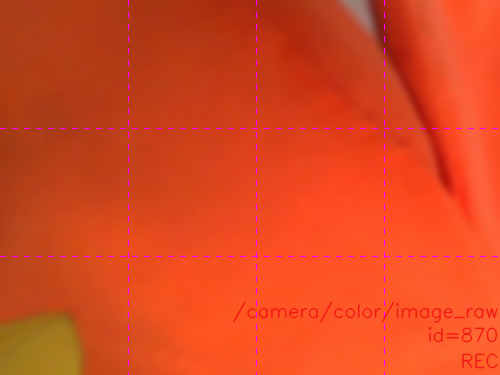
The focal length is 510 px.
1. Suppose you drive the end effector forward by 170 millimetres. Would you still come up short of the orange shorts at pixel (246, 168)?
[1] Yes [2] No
[2] No
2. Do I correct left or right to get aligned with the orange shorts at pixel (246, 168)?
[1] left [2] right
[1] left
